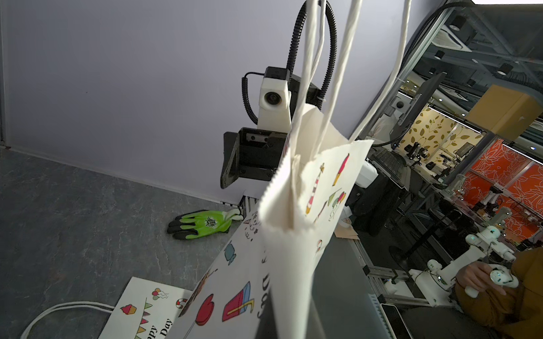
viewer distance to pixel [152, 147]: 71.4 centimetres
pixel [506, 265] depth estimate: 80.5 centimetres
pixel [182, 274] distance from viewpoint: 57.5 centimetres
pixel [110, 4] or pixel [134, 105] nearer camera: pixel [110, 4]
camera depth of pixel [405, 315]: 77.9 centimetres
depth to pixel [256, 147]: 29.8 centimetres
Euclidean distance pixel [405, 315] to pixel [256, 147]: 85.7 centimetres
